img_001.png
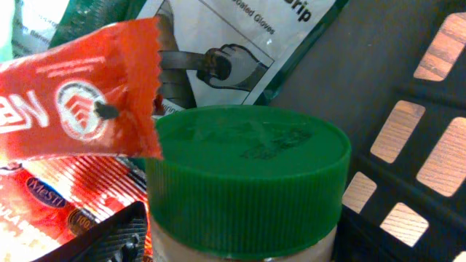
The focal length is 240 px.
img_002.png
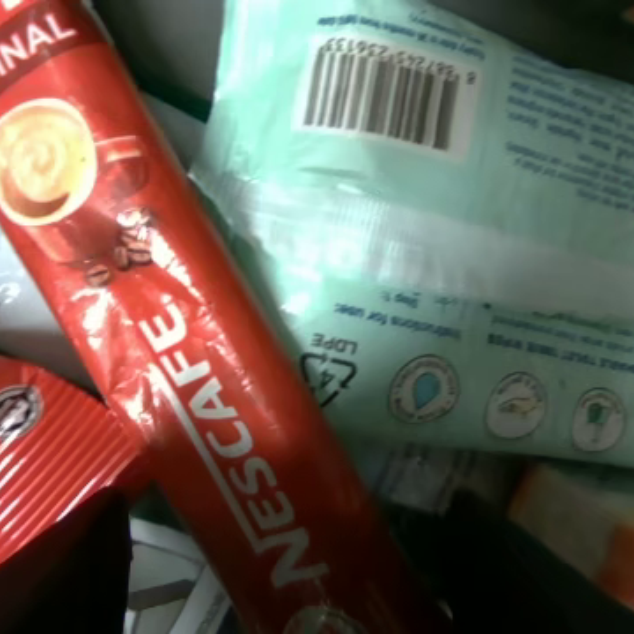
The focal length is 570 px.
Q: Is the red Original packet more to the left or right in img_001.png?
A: left
